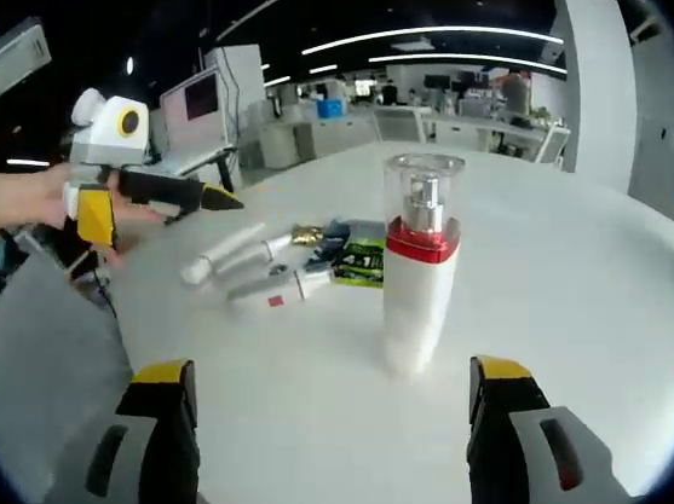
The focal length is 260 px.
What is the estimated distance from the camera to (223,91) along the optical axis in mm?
551

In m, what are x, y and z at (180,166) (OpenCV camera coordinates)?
(-0.387, -0.214, 0.528)

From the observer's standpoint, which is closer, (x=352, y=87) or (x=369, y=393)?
(x=369, y=393)

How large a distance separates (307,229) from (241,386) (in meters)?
0.285

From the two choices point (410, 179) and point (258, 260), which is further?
point (258, 260)

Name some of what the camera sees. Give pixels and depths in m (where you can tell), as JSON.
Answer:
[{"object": "pump bottle", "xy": [418, 268], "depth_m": 0.131}, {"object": "smooth white counter", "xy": [577, 324]}]

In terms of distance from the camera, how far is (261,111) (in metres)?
3.649

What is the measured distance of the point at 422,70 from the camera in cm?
398.9

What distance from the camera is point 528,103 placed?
271.1cm

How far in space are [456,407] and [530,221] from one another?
15.27 inches

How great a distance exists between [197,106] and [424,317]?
2.644ft

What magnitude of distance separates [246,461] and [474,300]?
0.269 metres

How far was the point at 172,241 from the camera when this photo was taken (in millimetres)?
472

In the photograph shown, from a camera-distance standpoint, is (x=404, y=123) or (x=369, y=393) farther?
(x=404, y=123)

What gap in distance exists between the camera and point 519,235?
345 mm

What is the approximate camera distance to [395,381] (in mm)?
189

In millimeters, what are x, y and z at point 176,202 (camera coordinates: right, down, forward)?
(-157, -48, 212)

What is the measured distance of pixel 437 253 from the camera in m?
0.123
